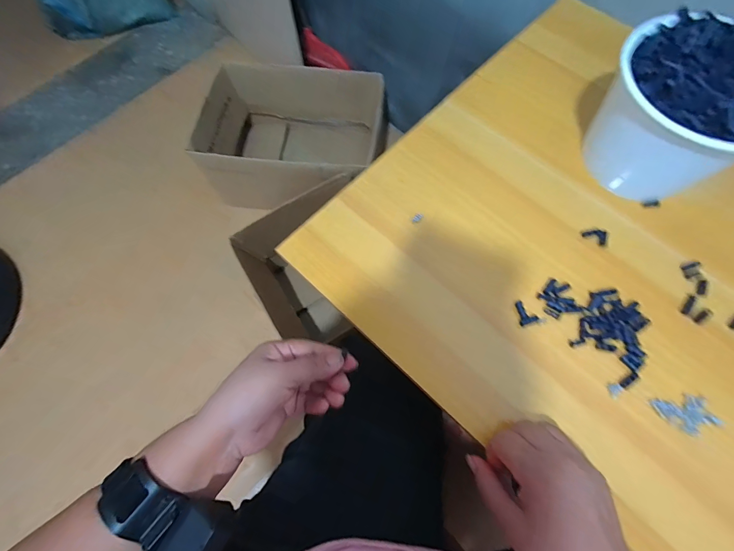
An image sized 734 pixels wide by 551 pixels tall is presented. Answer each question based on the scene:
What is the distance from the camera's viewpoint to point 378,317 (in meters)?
0.361

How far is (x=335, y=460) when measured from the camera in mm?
410

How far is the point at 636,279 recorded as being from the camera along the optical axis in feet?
1.204

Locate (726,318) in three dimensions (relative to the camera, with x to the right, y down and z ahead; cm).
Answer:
(36.3, 4.3, 35.1)

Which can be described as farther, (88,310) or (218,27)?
(218,27)

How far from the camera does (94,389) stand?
1.011 metres

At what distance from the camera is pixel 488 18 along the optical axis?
0.628 meters

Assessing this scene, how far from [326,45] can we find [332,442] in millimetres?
1049

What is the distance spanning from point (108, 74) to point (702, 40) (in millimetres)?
1421

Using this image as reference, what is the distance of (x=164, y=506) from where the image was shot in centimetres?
24.2

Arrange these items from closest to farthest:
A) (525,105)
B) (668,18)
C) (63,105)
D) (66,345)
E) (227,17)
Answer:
(668,18), (525,105), (66,345), (63,105), (227,17)

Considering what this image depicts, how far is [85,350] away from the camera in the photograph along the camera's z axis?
0.993 m

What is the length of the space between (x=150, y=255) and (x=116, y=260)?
0.111 metres

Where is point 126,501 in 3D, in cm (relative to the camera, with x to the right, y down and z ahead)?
(-16.1, 15.1, 23.3)

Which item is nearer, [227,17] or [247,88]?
[247,88]

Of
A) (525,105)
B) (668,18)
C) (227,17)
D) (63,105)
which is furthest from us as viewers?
(227,17)

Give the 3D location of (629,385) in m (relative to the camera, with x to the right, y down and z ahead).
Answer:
(0.250, 0.104, 0.331)

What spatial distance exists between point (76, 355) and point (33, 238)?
14.74 inches

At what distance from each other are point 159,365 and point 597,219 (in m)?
1.270

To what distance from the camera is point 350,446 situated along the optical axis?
1.371ft

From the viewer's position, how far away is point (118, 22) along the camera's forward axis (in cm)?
119.8

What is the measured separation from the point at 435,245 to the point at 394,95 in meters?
0.736

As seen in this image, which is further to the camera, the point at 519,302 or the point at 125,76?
the point at 125,76
